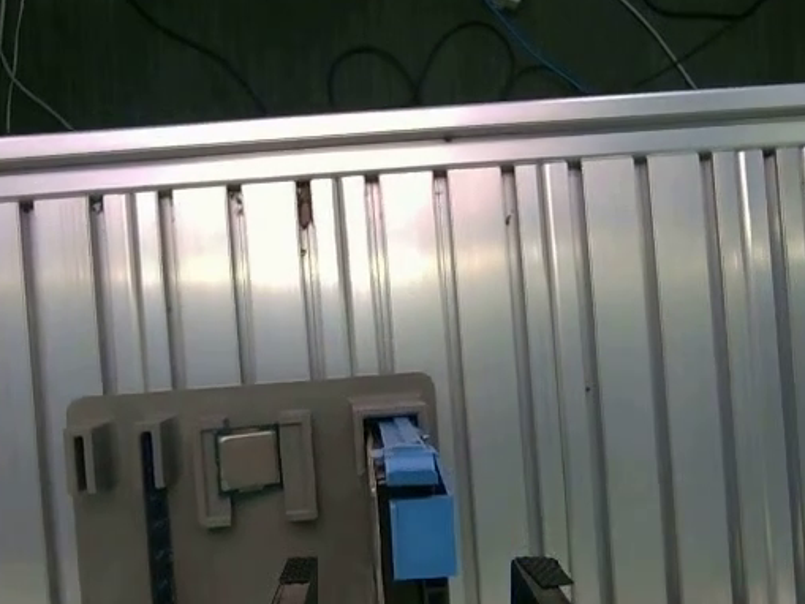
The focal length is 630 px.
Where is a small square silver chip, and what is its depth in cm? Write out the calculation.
Position in the image: (250, 460)
Edges: (246, 429), (251, 491)
Apparent span = sqrt((251 - 246)^2 + (491 - 429)^2) = 62 px
True span: about 3.4 cm
Depth = focal length * true span / apparent span = 630 * 3.4 / 62 = 34.5 cm
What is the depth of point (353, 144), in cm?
37.4
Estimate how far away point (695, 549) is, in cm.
36.9
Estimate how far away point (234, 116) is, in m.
1.196
